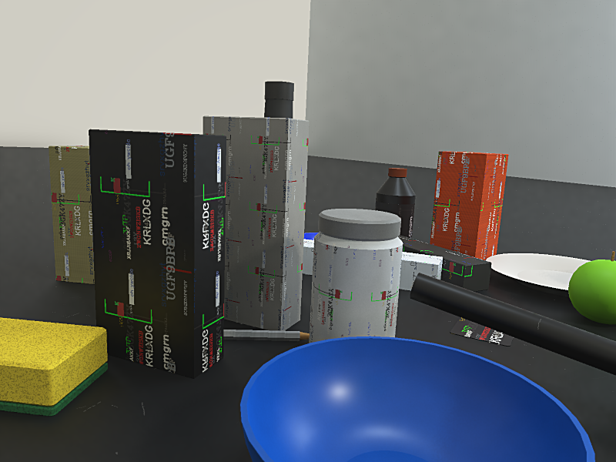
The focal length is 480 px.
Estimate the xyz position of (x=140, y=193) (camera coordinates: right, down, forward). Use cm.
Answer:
(-11.9, -2.7, 34.0)

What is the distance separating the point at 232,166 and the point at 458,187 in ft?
1.160

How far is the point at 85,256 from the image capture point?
1.787 ft

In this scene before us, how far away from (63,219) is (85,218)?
28mm

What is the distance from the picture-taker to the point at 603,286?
47.4 cm

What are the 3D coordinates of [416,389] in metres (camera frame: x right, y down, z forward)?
(0.068, 0.099, 0.297)

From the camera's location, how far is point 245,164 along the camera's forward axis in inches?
16.75

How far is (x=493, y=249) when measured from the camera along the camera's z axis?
0.710 meters

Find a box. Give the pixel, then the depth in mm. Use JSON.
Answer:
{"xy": [263, 218], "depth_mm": 425}

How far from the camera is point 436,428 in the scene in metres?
0.281

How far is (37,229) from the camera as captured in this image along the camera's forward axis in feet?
2.720

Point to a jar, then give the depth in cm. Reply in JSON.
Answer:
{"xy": [355, 274], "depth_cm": 34.2}

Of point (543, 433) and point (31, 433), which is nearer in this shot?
point (543, 433)

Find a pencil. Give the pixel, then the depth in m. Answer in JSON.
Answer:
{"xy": [265, 335], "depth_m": 0.416}

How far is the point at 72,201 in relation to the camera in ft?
1.754

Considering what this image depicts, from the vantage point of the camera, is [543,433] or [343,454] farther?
[343,454]

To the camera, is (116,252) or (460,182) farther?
(460,182)

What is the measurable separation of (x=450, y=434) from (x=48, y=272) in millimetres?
511

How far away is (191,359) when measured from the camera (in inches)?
13.59

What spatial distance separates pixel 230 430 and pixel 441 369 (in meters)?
0.135
